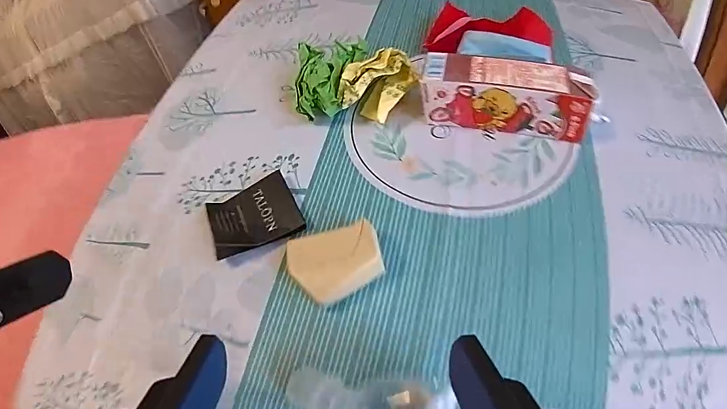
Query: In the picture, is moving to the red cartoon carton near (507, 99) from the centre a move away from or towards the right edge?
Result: towards
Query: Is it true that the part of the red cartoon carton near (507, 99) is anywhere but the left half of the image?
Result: yes
